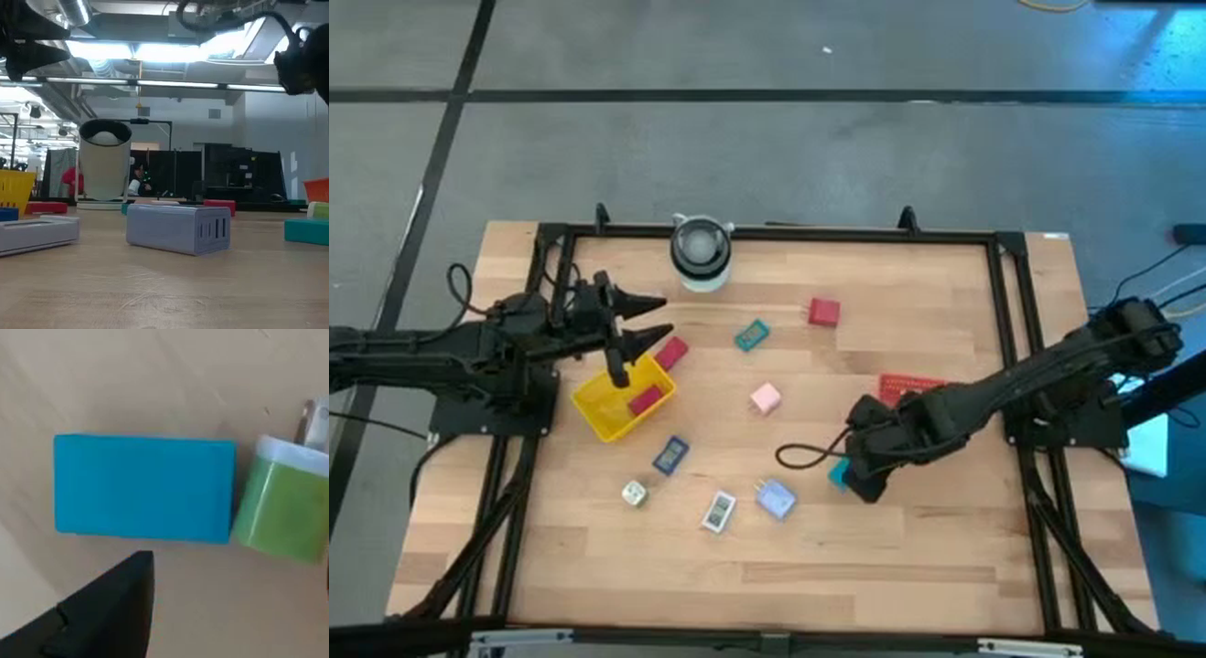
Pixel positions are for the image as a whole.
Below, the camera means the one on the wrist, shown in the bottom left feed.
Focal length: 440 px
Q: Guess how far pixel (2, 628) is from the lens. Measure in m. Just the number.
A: 0.187
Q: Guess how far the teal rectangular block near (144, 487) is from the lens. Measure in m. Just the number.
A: 0.151
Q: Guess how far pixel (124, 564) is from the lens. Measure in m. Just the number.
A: 0.097
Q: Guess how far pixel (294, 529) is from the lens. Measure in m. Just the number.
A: 0.130
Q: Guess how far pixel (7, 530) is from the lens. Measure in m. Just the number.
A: 0.181
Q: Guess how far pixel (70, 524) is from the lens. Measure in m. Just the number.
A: 0.158
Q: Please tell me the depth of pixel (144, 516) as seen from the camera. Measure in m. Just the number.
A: 0.152
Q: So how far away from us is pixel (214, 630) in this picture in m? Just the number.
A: 0.169
